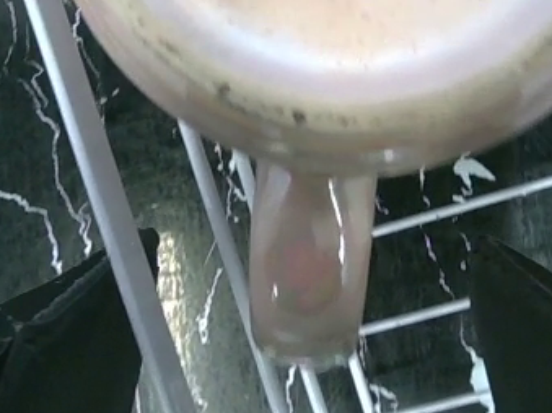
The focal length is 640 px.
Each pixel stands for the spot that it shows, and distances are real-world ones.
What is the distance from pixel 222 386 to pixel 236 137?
0.165 m

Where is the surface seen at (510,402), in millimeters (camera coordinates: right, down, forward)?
(44, 37, 119)

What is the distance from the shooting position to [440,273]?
8.46 inches

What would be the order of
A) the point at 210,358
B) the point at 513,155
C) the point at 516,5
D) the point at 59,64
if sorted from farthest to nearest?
the point at 210,358, the point at 513,155, the point at 59,64, the point at 516,5

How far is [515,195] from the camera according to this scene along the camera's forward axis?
0.680ft

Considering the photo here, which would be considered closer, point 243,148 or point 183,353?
point 243,148

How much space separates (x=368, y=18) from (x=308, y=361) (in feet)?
0.209

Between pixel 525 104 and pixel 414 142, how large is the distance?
14 millimetres

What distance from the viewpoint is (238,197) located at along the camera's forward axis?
0.728ft

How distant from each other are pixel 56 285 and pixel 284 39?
63mm

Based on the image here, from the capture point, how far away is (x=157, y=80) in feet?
0.273

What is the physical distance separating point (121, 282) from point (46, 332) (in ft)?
0.058

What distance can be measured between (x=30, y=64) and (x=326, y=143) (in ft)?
0.584

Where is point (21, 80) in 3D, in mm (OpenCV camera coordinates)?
(-89, -45, 228)

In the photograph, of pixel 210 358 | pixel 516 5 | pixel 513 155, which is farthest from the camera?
pixel 210 358

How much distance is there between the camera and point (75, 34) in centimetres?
22.3

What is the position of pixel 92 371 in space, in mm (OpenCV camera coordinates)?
(-31, 28, 112)

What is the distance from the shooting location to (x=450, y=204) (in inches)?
8.33

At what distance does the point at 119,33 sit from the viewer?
0.082 metres

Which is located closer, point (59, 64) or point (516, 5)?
point (516, 5)

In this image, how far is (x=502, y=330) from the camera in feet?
0.403

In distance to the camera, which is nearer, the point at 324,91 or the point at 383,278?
the point at 324,91

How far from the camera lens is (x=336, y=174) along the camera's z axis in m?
0.087
